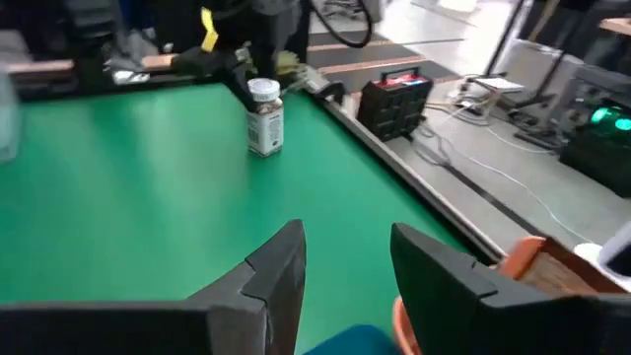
Would reaching the white-capped jar require the gripper fingertips to move farther than 700 millimeters in a straight line? (Y/N) N
Seen in this image, does the gripper lie right or left of the white cap at column 263, row 87? right
